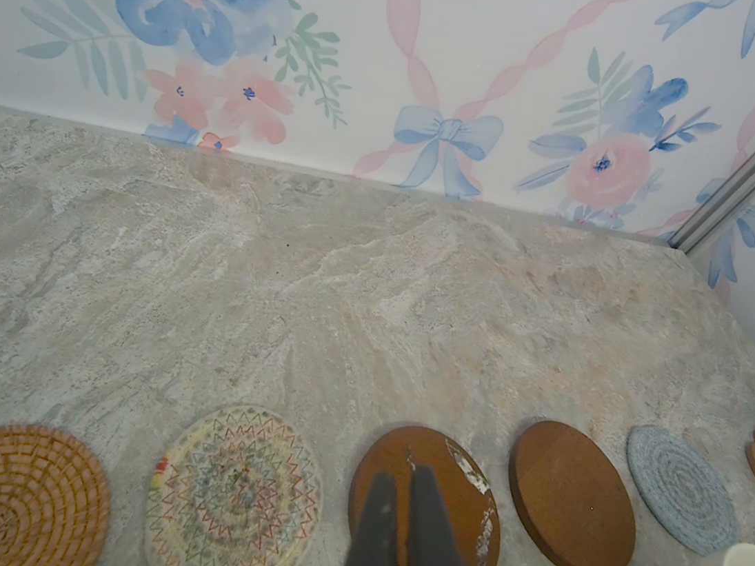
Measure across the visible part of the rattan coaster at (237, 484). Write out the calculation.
Real span: about 10.1 cm
Edge pixels: (150, 483), (312, 533)
Span in the image = sqrt((312 - 150)^2 + (533 - 483)^2) = 170 px
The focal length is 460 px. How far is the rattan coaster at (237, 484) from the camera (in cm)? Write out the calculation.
Distance = focal length * real span / span in the image = 460 * 10.1 / 170 = 27.3 cm
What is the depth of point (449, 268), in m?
0.515
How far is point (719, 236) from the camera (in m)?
0.779
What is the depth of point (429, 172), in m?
0.616
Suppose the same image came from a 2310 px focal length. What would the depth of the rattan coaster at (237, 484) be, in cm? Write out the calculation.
Distance = focal length * real span / span in the image = 2310 * 10.1 / 170 = 137.2 cm
